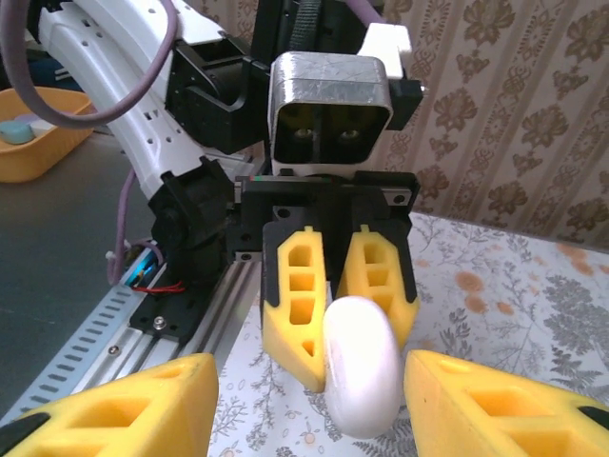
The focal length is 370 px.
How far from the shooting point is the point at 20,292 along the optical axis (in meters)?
0.424

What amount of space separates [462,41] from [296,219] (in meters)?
0.518

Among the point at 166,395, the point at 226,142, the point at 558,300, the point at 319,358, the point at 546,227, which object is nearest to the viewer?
the point at 166,395

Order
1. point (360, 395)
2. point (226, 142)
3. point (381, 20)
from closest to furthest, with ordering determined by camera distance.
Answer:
point (360, 395), point (381, 20), point (226, 142)

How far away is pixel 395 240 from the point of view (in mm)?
171

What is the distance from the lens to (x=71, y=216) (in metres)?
0.534

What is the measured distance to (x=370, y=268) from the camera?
163 mm

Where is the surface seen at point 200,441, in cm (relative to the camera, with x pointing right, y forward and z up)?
(-2.3, 8.1, -4.7)

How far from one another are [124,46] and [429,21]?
0.432m

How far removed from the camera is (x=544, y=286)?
0.525 metres

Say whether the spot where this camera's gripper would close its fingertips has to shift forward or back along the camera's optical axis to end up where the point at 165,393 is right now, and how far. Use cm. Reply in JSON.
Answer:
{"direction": "back", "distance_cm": 2.3}

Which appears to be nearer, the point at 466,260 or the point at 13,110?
the point at 466,260

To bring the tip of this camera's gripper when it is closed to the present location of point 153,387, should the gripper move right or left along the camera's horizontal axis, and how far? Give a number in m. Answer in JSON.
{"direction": "left", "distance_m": 0.031}

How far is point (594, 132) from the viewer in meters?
0.579

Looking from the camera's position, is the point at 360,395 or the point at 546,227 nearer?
the point at 360,395

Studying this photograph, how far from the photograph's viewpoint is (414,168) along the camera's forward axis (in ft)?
2.219

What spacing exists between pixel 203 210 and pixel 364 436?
0.293 m

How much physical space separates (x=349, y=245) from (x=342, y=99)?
7.0 cm

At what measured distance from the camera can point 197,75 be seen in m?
0.256

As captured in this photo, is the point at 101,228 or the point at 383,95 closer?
the point at 383,95

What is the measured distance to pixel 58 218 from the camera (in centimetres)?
52.8

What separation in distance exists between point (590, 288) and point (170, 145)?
23.33 inches

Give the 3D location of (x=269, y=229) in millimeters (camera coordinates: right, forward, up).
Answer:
(-17, 164, -1)

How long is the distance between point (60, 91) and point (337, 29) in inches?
28.64

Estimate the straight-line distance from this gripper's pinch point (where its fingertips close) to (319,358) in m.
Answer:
0.052

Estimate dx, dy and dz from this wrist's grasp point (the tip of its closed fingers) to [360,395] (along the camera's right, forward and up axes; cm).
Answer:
(1.5, 2.3, -1.7)

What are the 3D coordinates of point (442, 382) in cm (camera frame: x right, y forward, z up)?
(2.7, 7.3, -3.0)
